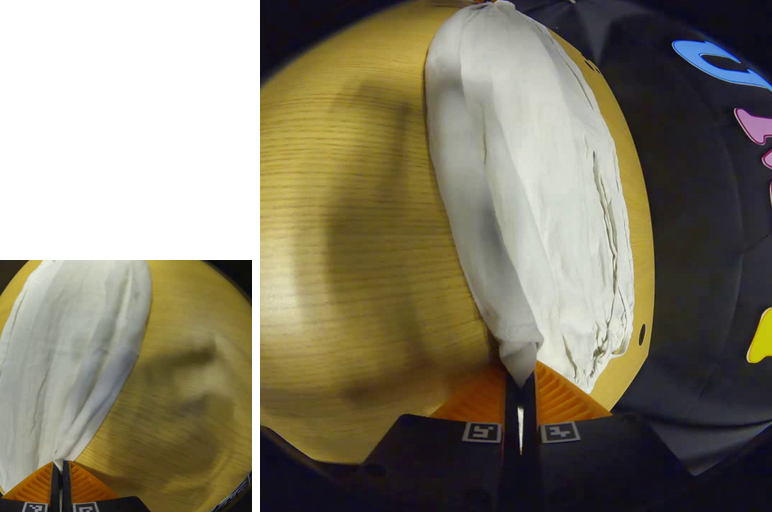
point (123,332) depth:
12.1 cm
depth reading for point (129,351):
11.8 cm
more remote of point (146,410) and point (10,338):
point (10,338)
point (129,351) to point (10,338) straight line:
23.9 cm
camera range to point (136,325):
11.7 cm
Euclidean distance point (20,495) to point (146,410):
10.9 cm
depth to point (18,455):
14.8 cm
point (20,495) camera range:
5.1 cm
